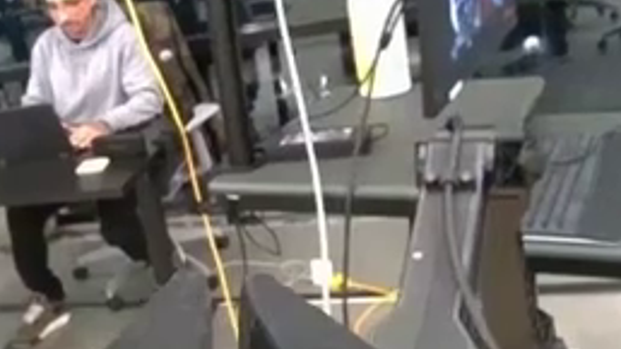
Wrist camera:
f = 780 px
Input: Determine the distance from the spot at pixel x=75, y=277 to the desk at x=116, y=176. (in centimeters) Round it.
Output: 129 cm
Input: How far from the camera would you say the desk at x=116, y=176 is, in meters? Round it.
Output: 2.15 m
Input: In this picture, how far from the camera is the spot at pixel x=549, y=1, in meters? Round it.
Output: 3.42 m
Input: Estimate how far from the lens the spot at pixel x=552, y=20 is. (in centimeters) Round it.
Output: 345 cm
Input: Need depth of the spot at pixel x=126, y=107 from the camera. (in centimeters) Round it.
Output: 260 cm
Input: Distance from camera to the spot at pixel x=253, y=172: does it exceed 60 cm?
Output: yes
